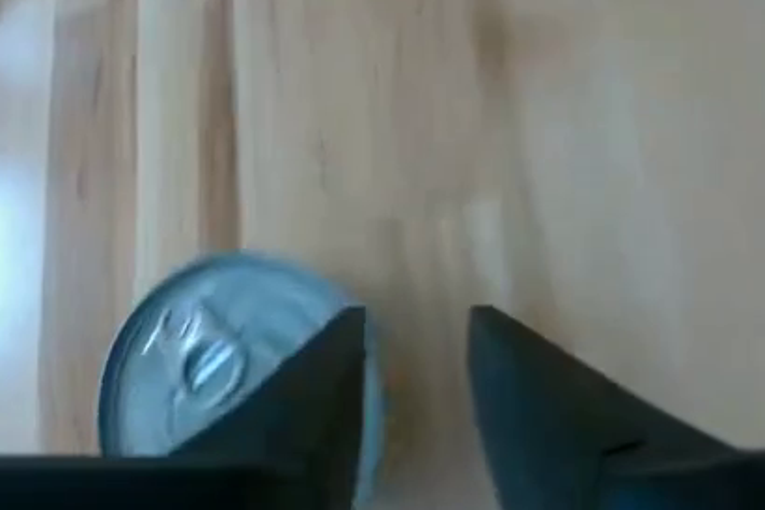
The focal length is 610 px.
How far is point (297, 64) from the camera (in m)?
0.217
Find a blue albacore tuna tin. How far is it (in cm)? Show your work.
Pixel: (239, 309)
Edges: (99, 431), (290, 264)
Apparent span = √((290 - 99)² + (431 - 264)²) = 254 px
Physical span ≈ 7.2 cm
Depth = focal length · physical span / apparent span = 610 · 7.2 / 254 = 17.3 cm
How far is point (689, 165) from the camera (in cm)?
17.0
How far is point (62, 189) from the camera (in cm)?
23.8
